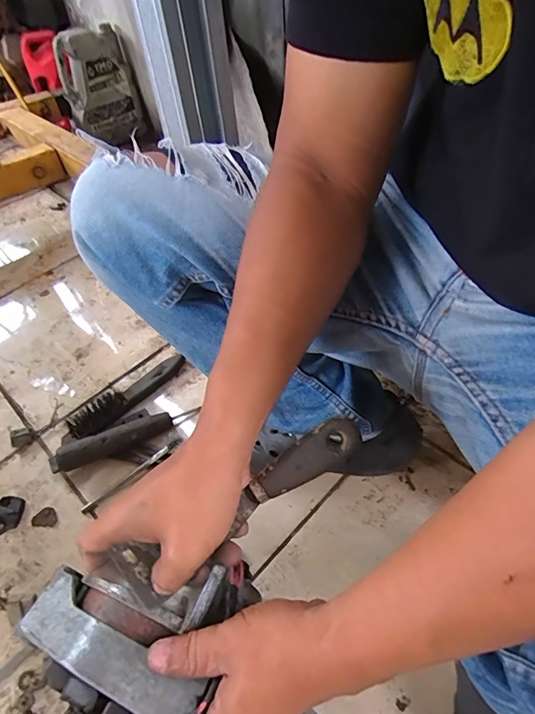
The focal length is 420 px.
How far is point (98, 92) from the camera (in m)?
1.264
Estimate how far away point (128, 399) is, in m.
0.681
